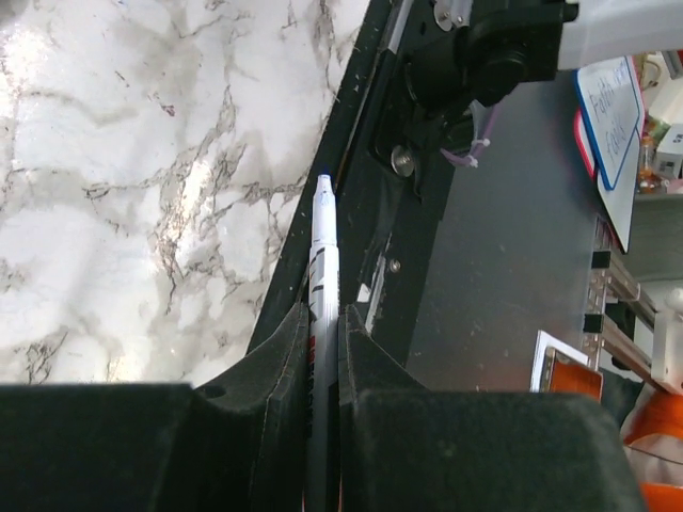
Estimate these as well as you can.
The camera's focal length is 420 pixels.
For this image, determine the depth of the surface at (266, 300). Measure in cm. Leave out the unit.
30.1
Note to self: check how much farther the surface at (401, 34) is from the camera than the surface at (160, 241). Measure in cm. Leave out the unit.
14.7
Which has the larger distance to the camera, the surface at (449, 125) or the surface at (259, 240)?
surface at (449, 125)
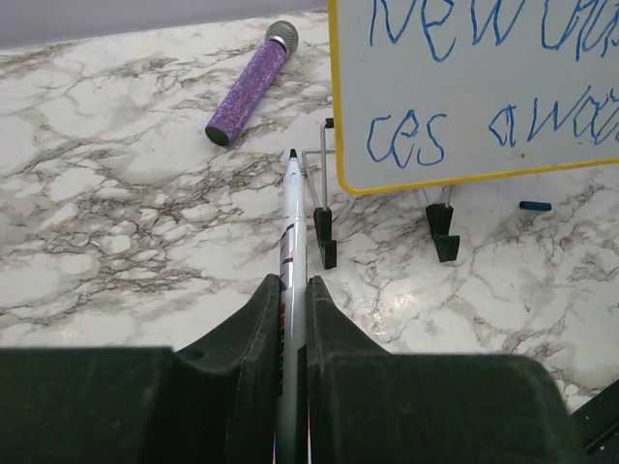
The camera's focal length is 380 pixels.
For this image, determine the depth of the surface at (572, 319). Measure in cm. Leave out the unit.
44.6
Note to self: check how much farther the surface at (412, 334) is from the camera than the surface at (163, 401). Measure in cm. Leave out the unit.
36.7
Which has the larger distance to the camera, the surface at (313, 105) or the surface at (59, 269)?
surface at (313, 105)
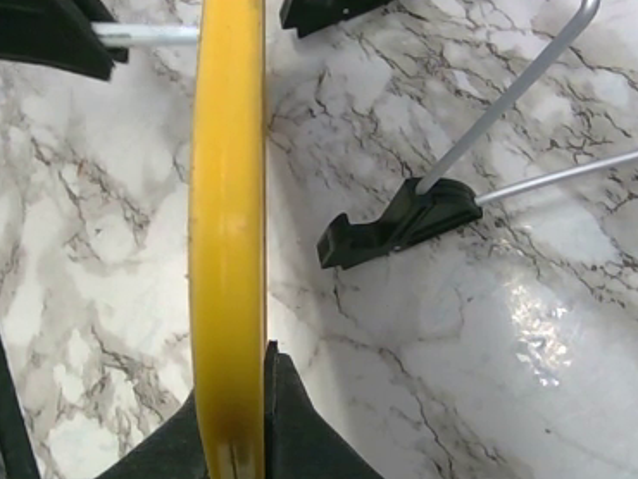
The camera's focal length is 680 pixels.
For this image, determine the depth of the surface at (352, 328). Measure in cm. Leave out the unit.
31.8
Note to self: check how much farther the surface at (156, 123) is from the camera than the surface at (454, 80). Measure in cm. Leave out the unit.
6.2
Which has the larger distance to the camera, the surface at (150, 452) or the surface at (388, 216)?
surface at (388, 216)
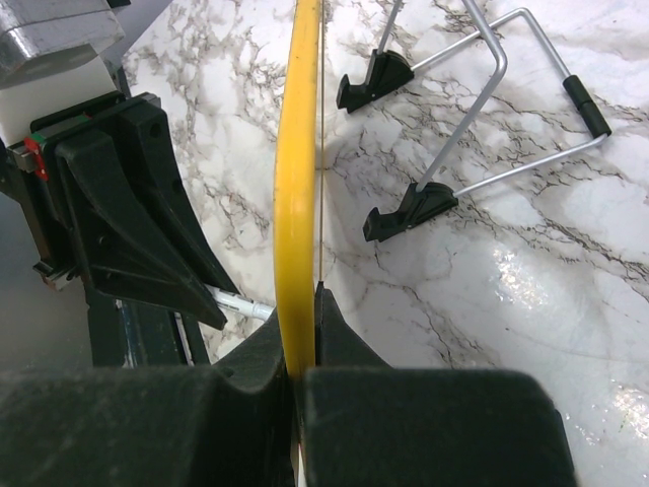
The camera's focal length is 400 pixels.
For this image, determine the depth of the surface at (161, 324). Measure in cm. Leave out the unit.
42.6
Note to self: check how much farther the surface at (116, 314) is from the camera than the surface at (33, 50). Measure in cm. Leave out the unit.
34.0
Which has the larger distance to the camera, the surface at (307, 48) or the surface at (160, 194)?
surface at (160, 194)
